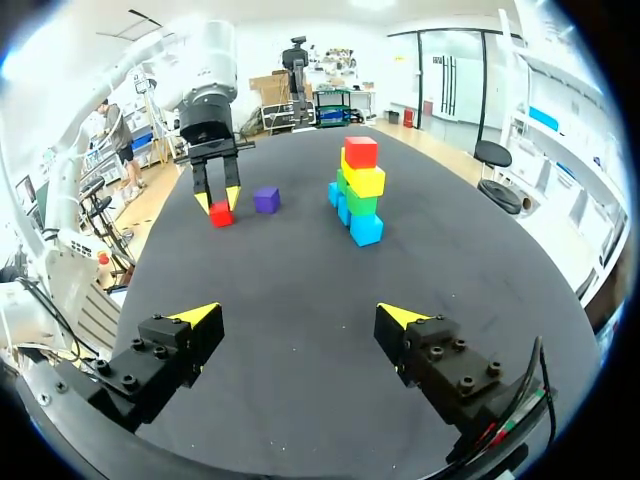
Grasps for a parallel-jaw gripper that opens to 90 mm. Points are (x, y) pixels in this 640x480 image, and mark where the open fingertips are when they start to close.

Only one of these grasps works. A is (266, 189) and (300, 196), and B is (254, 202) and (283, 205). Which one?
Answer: B

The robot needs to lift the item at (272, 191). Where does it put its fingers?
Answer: [[260, 216], [280, 194]]

